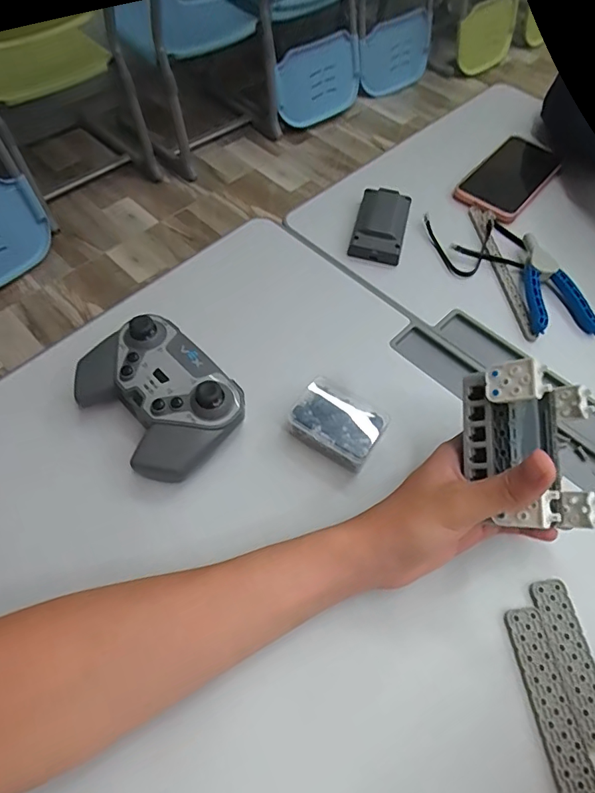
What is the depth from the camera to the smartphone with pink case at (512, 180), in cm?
60.5
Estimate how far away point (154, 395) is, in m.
0.374
